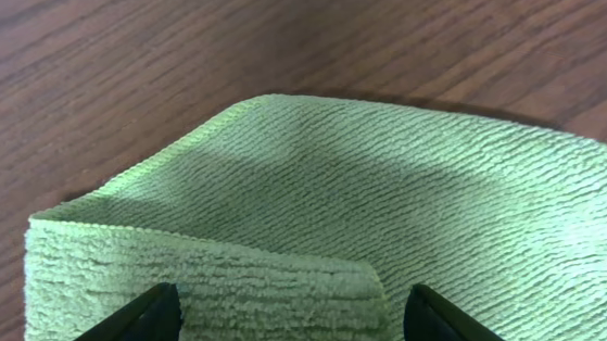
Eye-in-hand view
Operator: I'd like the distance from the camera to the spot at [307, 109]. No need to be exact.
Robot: Its depth is about 12 centimeters.
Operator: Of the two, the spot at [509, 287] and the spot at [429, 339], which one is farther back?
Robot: The spot at [509, 287].
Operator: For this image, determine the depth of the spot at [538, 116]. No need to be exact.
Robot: The camera is 12 centimeters from the spot at [538, 116].
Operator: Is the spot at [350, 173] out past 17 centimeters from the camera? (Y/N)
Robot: N
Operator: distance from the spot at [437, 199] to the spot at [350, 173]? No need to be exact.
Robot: They're about 3 centimeters apart.
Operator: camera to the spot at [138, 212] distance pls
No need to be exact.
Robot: Somewhere near 11 centimeters.
